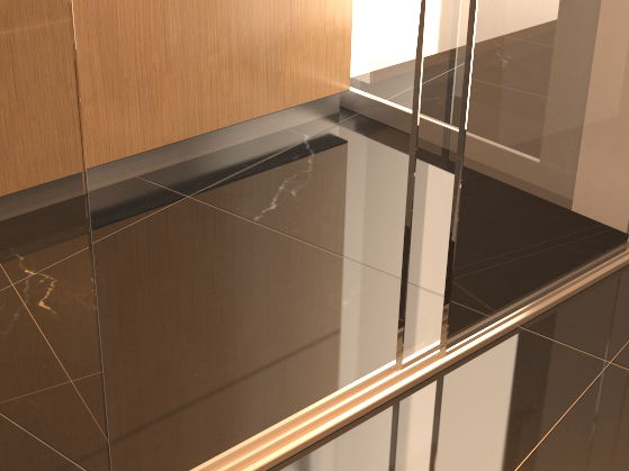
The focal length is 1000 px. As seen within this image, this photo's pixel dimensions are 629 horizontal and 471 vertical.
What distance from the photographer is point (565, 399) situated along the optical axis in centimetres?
221

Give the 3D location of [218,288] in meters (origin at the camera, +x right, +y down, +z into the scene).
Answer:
(-0.25, 0.14, 2.57)

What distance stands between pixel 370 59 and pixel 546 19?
58.9 inches

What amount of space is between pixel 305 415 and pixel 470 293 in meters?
0.47

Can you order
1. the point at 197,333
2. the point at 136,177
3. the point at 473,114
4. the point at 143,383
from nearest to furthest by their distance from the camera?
the point at 473,114, the point at 143,383, the point at 197,333, the point at 136,177

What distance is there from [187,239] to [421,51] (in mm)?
1113

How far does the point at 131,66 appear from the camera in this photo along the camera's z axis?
2916 mm

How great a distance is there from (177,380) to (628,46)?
4.25ft

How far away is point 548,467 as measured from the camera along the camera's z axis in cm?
202

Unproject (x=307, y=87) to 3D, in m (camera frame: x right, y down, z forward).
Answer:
(-0.02, -0.52, 3.44)

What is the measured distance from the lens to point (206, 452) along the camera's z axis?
2025mm

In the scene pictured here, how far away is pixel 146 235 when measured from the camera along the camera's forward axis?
111 inches

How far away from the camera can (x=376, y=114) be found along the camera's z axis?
3595 mm

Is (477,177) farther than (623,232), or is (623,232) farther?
(623,232)

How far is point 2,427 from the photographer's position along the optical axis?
156cm

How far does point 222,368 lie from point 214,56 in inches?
47.7

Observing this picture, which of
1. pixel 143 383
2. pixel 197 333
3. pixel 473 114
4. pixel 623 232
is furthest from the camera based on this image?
pixel 623 232

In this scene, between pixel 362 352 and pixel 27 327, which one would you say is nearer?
pixel 27 327

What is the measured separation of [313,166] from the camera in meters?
3.24

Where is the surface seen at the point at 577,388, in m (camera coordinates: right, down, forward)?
(0.58, 0.33, 2.25)

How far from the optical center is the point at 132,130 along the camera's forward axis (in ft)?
9.86

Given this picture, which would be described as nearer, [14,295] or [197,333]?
[14,295]

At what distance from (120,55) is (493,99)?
4.15ft
